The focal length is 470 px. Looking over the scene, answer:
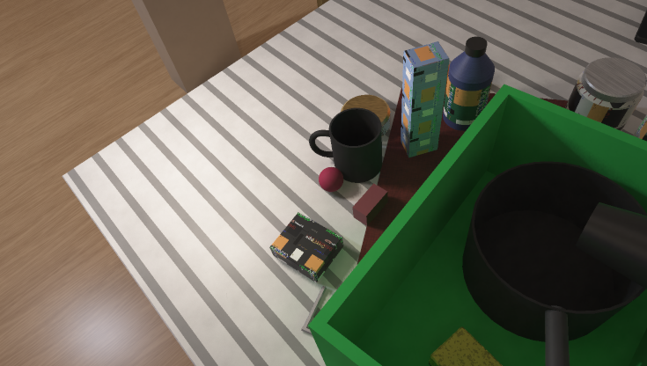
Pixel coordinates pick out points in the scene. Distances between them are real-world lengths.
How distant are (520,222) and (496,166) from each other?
9.3cm

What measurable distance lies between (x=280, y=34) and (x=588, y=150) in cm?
65.1

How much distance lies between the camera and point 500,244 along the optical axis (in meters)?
0.669

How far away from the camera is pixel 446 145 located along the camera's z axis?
2.583ft

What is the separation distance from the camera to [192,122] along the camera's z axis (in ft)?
2.913

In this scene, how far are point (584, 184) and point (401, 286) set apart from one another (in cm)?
27.1

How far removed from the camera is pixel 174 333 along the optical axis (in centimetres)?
65.8

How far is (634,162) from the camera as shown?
56.0 centimetres

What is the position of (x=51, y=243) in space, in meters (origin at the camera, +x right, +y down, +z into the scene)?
(-0.906, 0.201, 1.559)

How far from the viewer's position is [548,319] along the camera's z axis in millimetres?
499

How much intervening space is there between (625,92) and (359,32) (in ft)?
1.646

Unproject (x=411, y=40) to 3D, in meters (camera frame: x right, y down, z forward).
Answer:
(0.175, -0.285, 0.947)

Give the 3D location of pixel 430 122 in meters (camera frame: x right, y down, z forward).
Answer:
(0.162, -0.092, 0.723)

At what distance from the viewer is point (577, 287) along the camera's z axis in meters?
0.622

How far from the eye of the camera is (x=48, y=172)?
1.743m

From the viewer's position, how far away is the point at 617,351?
0.576 metres

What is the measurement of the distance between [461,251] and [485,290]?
4.02 inches
